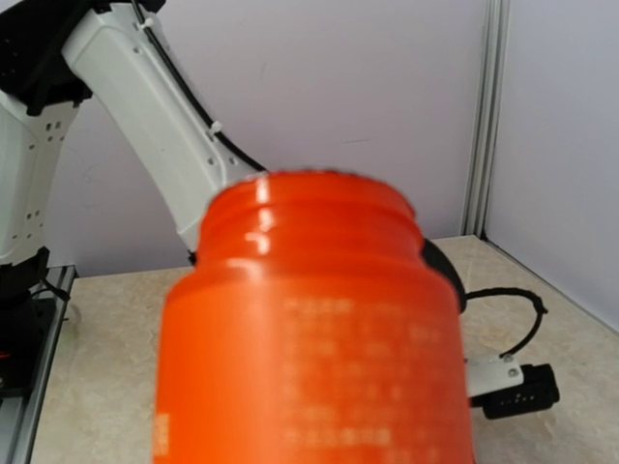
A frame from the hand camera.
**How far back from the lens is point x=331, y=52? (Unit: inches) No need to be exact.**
30 in

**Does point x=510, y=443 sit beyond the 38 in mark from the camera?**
no

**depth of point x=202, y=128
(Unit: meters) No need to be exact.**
0.32 m

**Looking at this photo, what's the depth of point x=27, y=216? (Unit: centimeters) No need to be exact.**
44 cm

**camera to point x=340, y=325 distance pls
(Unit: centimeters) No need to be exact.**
6 cm

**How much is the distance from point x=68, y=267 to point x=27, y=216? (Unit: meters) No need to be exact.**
0.35 m

